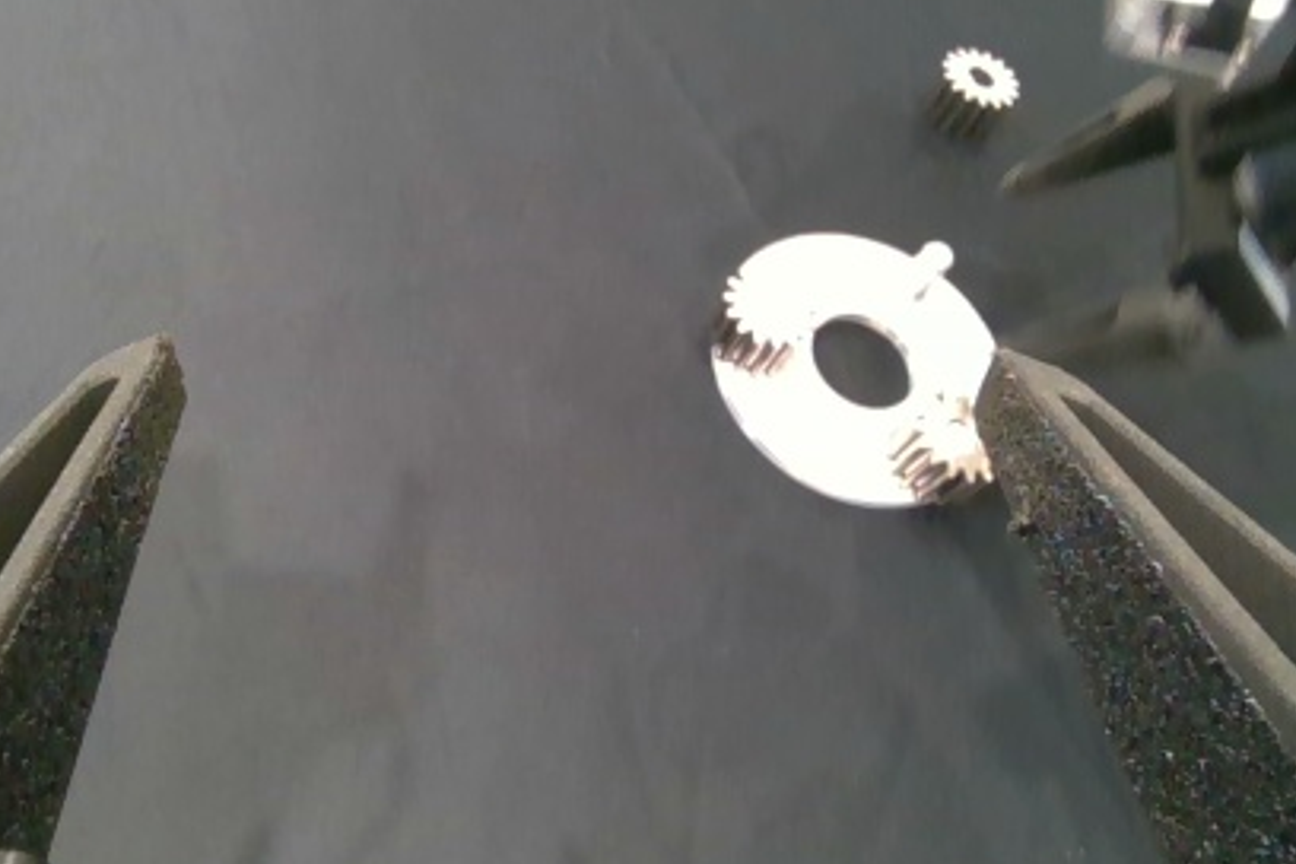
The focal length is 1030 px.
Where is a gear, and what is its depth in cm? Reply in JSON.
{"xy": [979, 84], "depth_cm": 56.0}
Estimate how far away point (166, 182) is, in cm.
46.5
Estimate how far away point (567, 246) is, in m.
0.481
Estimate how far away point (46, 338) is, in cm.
41.9
